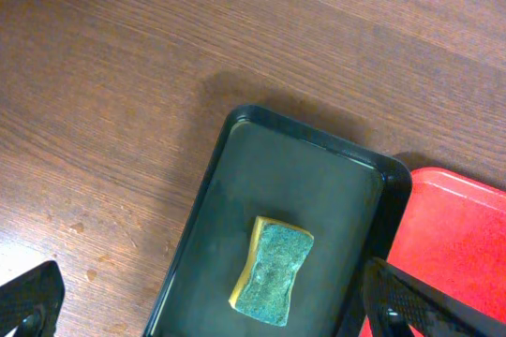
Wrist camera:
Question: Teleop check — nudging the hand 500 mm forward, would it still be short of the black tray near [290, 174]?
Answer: no

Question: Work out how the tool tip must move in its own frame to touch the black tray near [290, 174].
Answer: right 80 mm, down 75 mm and forward 217 mm

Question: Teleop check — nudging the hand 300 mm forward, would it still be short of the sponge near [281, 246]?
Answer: no

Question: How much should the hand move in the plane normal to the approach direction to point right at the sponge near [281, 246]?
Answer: right 65 mm and down 125 mm

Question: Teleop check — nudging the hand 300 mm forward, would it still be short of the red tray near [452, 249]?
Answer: no

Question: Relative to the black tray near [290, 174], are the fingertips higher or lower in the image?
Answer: lower

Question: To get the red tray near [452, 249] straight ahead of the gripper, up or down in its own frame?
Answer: down

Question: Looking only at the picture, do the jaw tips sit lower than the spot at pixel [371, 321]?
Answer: no

